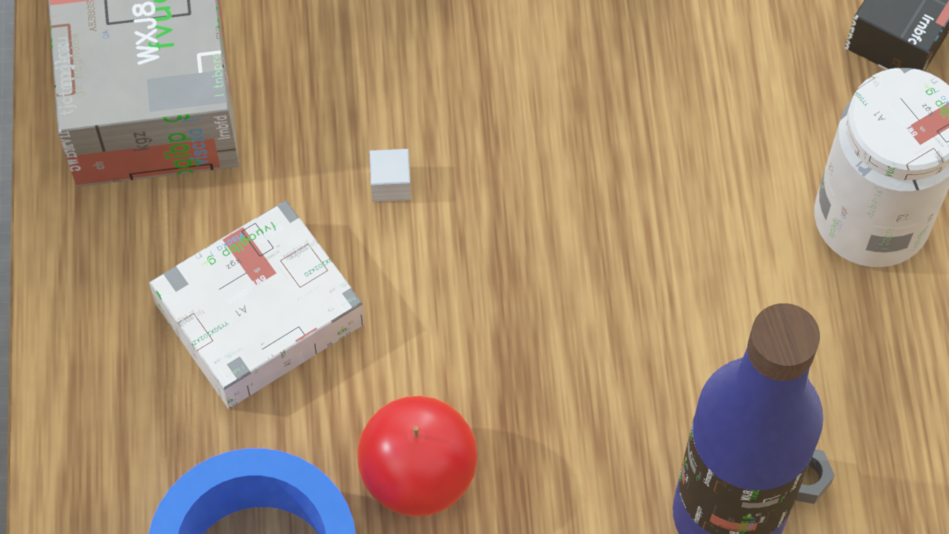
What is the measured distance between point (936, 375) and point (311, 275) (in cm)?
34.5

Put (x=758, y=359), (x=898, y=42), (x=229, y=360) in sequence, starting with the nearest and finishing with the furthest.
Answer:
(x=758, y=359)
(x=229, y=360)
(x=898, y=42)

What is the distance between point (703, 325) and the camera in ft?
4.033

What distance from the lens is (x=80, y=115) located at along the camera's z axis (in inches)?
47.64

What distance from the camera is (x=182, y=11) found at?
123.9cm

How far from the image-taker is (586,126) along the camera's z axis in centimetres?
128.4

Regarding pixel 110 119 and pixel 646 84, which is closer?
pixel 110 119

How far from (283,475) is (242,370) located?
0.073 m

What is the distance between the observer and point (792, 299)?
123.7 cm

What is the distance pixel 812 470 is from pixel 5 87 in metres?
1.040

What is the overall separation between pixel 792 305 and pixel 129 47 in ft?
1.431

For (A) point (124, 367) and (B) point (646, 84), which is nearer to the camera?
(A) point (124, 367)

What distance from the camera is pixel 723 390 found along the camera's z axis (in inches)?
40.69

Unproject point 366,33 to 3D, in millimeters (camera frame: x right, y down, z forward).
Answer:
(-63, -138, 1310)

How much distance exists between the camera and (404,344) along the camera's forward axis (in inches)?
48.17

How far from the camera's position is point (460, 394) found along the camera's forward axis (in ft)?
3.973

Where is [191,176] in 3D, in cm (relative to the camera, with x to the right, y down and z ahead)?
(-16.1, -5.2, 126.8)
